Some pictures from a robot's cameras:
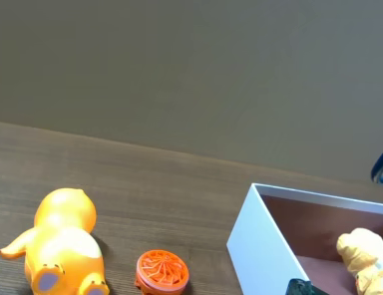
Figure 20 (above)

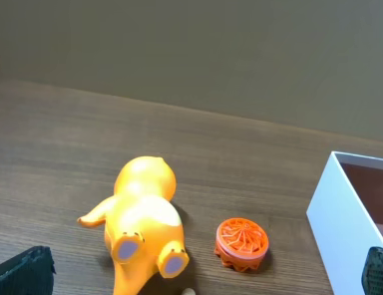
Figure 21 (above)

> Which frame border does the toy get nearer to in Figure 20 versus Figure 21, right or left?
left
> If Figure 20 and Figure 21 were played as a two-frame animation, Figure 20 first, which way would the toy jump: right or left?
right
